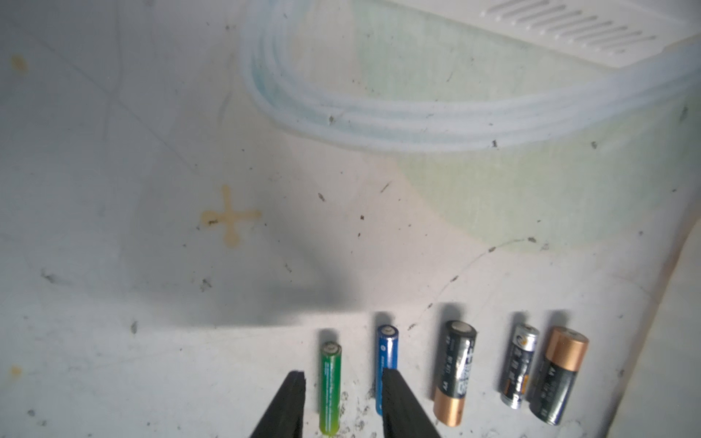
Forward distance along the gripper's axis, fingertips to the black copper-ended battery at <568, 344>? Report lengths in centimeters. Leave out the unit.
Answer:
2.5
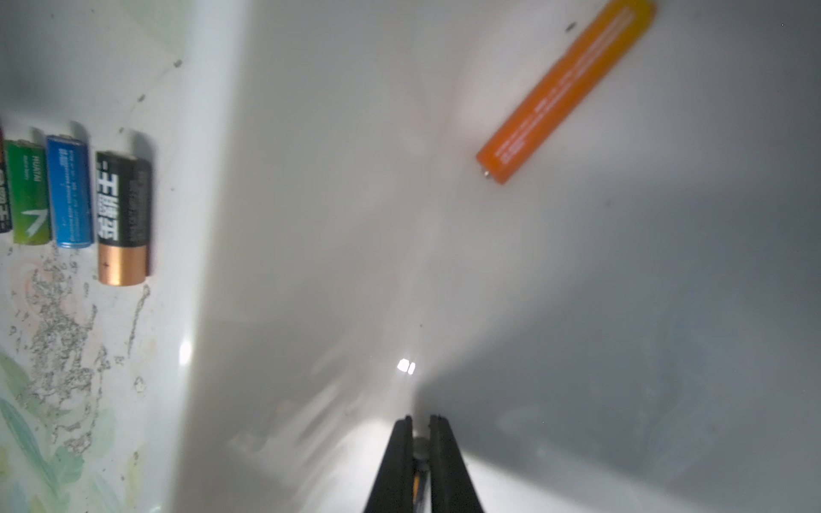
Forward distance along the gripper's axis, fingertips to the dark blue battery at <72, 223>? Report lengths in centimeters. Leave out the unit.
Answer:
6.1
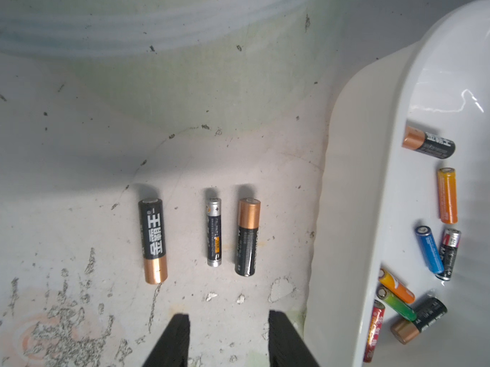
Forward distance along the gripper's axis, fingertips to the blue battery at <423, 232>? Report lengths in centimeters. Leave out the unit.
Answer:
9.3
